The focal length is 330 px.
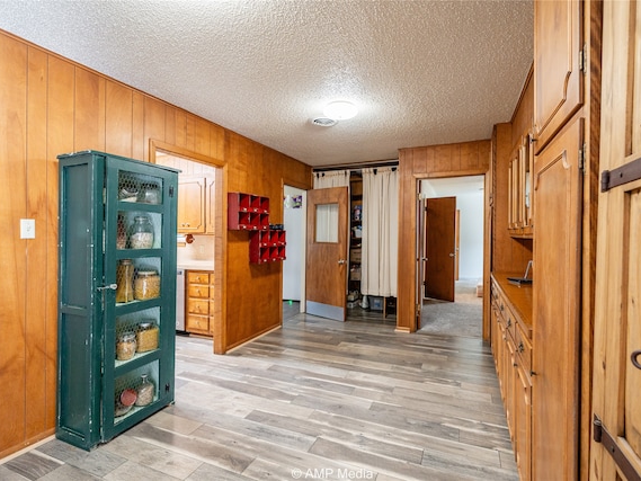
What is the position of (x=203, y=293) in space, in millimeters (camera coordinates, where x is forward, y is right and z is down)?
(4189, -1450, 659)

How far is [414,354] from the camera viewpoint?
3566 mm

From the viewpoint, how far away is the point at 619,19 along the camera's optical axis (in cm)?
66

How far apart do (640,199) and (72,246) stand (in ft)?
8.70

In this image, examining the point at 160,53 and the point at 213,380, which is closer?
the point at 160,53

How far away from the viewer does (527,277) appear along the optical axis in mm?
2986

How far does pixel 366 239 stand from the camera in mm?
5506

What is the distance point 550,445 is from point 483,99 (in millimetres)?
2630

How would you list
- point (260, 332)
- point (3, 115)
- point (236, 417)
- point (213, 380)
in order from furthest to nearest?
1. point (260, 332)
2. point (213, 380)
3. point (236, 417)
4. point (3, 115)

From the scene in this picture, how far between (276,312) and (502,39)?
385 centimetres

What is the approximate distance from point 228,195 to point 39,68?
184 centimetres

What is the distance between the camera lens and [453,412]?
7.87 ft

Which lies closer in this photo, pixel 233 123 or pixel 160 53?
pixel 160 53

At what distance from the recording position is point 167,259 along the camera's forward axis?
8.18 feet

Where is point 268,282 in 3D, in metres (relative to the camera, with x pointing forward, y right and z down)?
(4.43, -0.68, 0.55)

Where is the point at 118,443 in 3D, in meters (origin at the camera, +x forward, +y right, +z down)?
(2.11, -1.25, 1.26)

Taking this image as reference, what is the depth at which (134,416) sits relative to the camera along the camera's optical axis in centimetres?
228

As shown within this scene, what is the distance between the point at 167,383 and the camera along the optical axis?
2520mm

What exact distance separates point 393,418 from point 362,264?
3.34 meters

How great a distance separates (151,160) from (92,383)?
5.59ft

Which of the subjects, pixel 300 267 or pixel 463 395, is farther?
pixel 300 267

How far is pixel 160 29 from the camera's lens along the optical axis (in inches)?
75.3

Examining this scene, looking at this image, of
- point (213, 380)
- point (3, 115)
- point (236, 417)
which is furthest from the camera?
point (213, 380)
